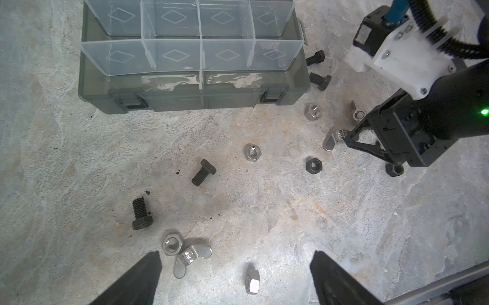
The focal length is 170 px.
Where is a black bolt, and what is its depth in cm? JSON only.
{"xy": [207, 169], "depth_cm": 23.0}
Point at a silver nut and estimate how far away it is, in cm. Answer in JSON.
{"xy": [313, 113], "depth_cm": 27.8}
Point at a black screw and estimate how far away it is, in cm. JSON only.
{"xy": [316, 58], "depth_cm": 30.1}
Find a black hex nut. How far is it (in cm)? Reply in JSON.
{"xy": [313, 164], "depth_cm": 27.1}
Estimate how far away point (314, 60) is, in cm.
30.2
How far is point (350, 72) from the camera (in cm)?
31.7
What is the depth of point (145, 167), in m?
0.240
